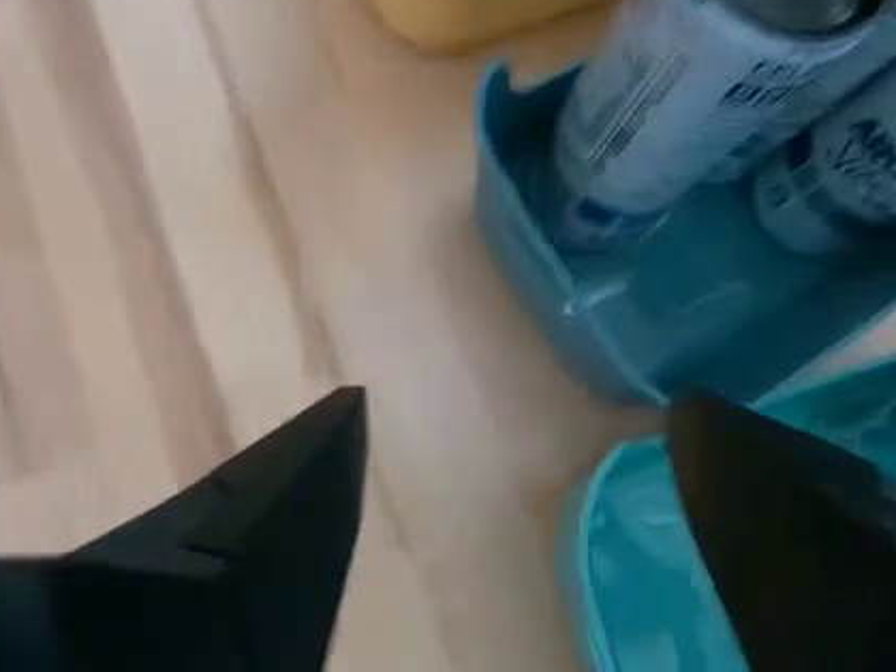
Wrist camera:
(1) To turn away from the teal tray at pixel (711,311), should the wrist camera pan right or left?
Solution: left
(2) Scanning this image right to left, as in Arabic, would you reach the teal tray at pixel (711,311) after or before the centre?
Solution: before
